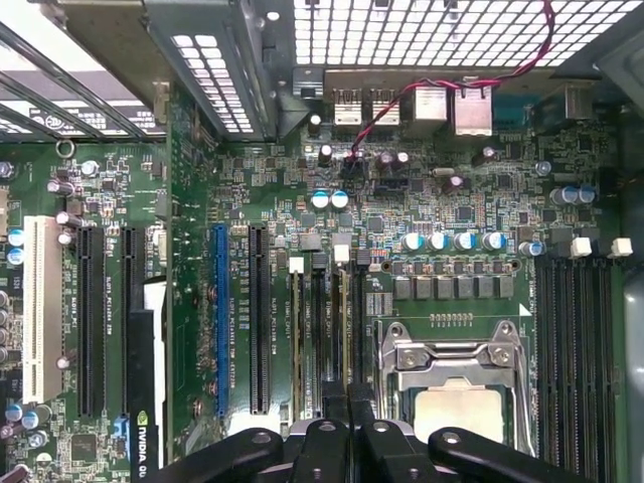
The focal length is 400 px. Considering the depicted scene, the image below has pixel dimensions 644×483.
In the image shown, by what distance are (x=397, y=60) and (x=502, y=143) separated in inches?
3.12

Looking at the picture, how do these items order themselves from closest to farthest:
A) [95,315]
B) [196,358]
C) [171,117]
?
[171,117] < [196,358] < [95,315]

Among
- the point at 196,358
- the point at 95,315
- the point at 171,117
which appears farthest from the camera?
the point at 95,315

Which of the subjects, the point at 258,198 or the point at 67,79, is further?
the point at 258,198

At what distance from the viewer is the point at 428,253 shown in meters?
0.201

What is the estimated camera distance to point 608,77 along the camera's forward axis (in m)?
0.174

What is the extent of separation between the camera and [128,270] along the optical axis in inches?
7.57

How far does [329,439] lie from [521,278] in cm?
14.3

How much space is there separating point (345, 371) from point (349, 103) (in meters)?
0.129

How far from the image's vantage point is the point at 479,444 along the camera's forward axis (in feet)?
0.341

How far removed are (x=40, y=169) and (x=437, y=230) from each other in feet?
0.656

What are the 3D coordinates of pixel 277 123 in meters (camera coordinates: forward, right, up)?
(0.197, -0.021, 0.061)

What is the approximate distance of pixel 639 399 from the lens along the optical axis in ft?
0.647

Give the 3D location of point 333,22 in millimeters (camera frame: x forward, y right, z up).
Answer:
(133, 4, 76)

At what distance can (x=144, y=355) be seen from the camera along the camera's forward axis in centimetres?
12.7

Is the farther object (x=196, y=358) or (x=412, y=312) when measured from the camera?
(x=412, y=312)

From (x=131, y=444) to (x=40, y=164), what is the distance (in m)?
0.148

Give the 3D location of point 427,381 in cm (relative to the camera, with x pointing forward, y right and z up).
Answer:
(19.3, 5.2, -6.5)

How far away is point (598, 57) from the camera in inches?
6.20

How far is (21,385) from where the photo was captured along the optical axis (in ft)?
0.619

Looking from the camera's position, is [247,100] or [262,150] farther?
[262,150]

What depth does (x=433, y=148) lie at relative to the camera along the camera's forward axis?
0.203 meters

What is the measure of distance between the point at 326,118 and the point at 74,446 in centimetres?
20.2
